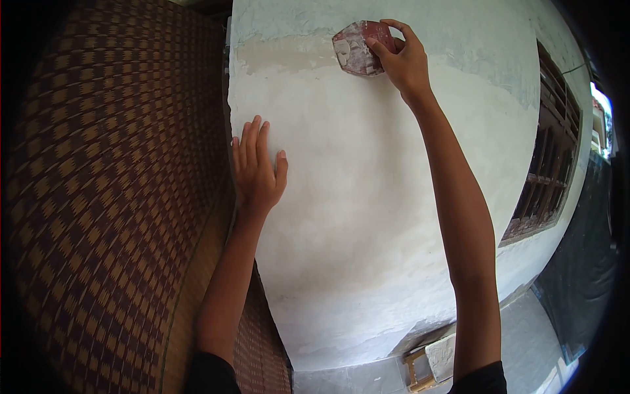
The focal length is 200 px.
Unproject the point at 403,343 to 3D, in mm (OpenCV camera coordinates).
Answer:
(601, 955, 1011)

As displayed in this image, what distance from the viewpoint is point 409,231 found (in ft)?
1.53

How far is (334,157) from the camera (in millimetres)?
362

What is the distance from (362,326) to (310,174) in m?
0.73

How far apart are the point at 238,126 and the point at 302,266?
366 mm

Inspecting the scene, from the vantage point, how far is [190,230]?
1.053 ft

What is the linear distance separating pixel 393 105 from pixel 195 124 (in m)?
0.39

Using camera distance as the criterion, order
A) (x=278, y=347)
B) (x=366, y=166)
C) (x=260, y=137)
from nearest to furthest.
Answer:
(x=260, y=137) → (x=366, y=166) → (x=278, y=347)

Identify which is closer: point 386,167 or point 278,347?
point 386,167

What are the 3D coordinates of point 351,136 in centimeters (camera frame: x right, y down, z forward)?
(6.5, -11.6, 34.4)

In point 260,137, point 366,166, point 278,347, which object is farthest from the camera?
point 278,347

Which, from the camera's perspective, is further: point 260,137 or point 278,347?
point 278,347

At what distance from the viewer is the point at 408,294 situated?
0.64m

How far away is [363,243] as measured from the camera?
0.47 meters

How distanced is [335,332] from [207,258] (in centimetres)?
64.9

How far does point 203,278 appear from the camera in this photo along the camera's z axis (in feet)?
1.14

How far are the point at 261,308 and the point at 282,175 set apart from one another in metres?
0.70

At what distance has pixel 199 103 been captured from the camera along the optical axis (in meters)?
0.34

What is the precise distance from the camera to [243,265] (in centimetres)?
33.0

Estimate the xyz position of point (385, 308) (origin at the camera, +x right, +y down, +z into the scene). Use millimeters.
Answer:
(279, 418, 675)

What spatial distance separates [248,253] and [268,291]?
0.28 metres

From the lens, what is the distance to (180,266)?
26.5 cm
